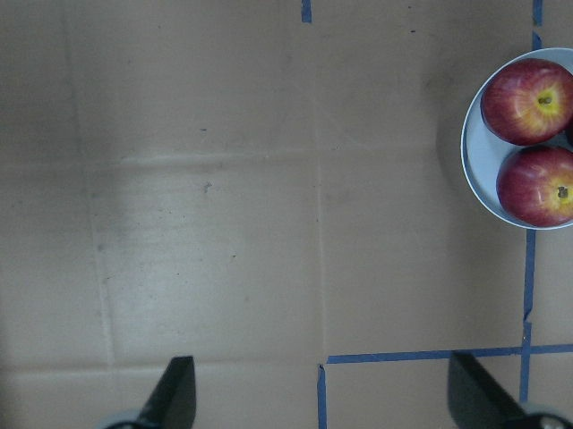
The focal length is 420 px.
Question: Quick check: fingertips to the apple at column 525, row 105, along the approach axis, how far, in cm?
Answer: about 22.4 cm

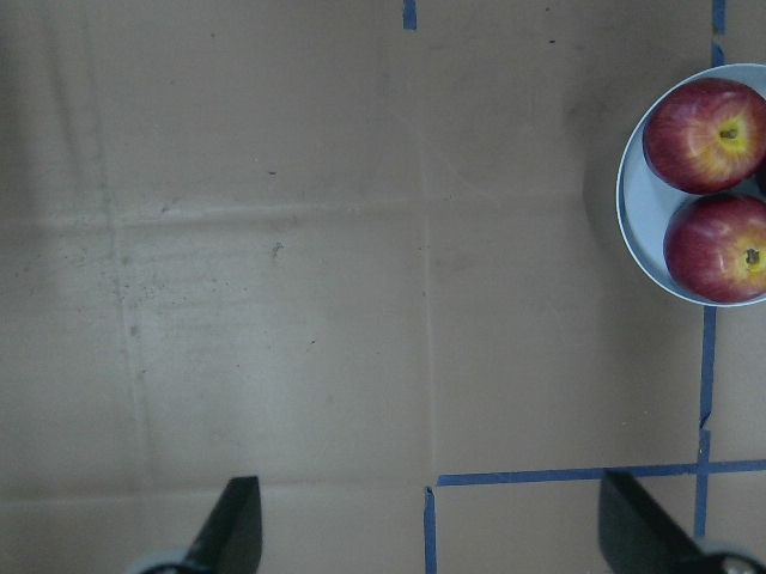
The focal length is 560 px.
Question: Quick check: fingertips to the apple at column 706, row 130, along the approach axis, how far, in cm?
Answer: about 22.4 cm

